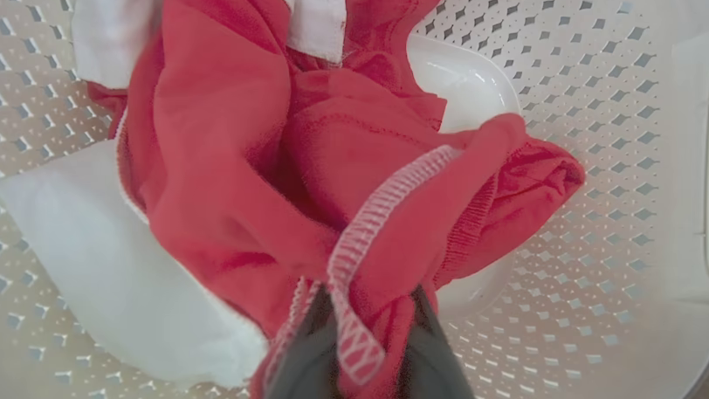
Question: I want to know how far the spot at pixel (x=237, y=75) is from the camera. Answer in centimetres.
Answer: 15.5 centimetres

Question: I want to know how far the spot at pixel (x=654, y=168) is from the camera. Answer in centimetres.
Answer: 18.9 centimetres

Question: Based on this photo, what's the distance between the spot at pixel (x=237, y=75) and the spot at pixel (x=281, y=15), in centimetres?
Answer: 4.9 centimetres

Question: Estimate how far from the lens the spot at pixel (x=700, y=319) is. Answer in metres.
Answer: 0.157 metres

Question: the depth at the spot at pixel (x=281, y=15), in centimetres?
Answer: 18.8 centimetres

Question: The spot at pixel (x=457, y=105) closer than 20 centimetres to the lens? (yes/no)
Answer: no

